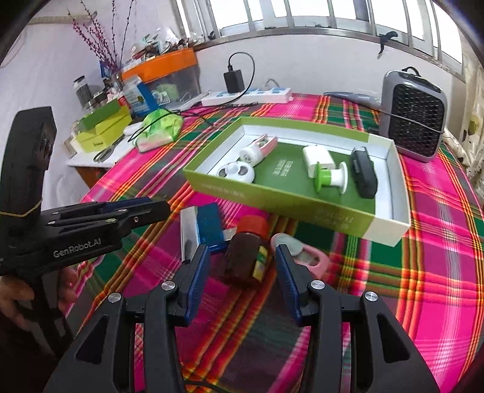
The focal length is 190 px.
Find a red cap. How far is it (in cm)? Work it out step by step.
Position in the image: (253, 224)
Edge pixels: (238, 222), (268, 229)
Size in the image = sqrt((268 - 238)^2 + (229 - 222)^2) = 31 px
Physical size ≈ 2.5 cm
Distance = focal length * physical size / size in the image = 190 * 2.5 / 31 = 15.3 cm
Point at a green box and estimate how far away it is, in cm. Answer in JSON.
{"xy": [382, 221], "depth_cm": 11.7}
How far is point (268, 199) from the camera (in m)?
0.171
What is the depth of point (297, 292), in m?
0.072
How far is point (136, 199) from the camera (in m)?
0.172
